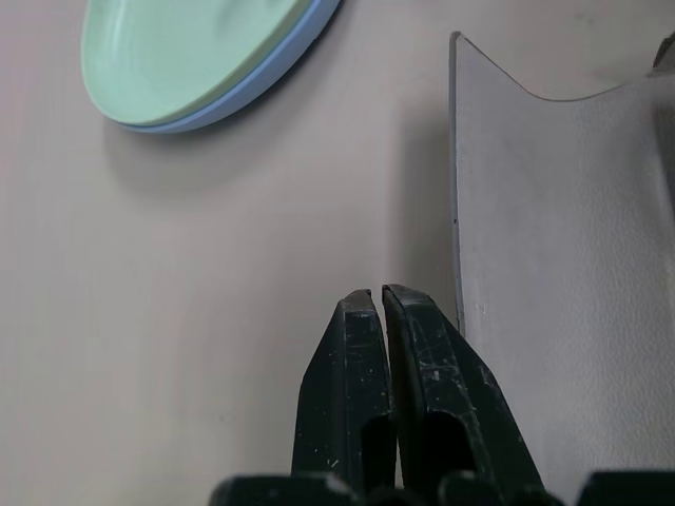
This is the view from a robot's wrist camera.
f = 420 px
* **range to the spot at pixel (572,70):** 5.5 inches.
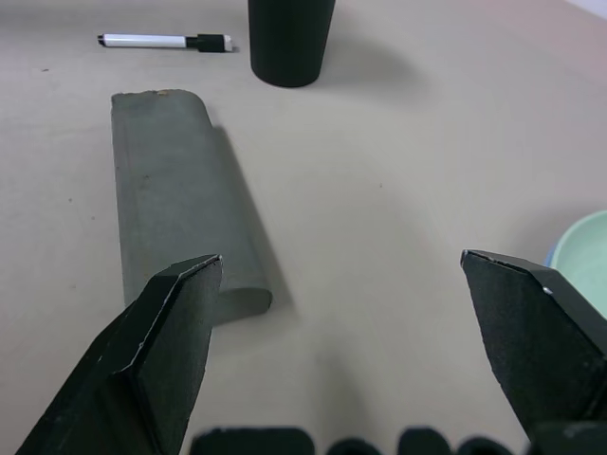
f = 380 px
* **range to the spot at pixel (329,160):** 9.7 inches.
